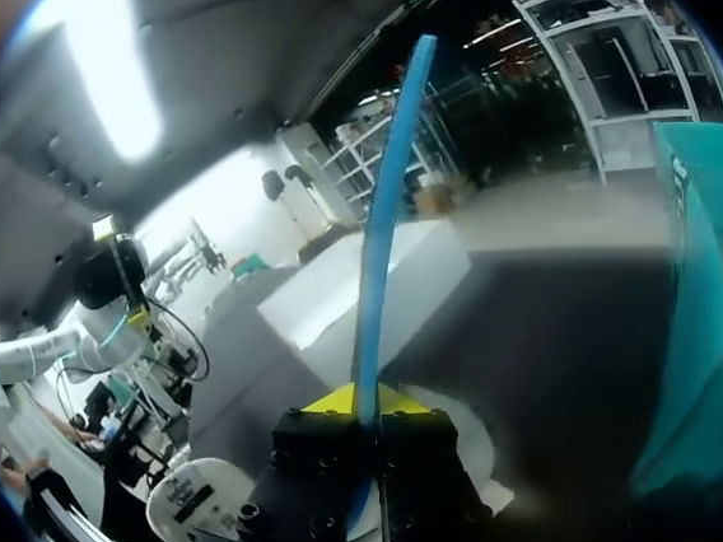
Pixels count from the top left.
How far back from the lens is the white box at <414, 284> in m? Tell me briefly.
Estimated at 0.359 m.
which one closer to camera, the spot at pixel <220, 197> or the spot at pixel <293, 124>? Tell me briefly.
The spot at pixel <220, 197>.
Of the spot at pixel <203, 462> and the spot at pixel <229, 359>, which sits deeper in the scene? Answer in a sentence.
The spot at pixel <229, 359>, it's more distant.
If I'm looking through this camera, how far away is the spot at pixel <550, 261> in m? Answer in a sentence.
The spot at pixel <550, 261> sits about 0.305 m away.
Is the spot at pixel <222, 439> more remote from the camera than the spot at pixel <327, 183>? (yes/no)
No.
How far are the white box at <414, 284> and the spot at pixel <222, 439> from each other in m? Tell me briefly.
Around 0.452 m, point to point.
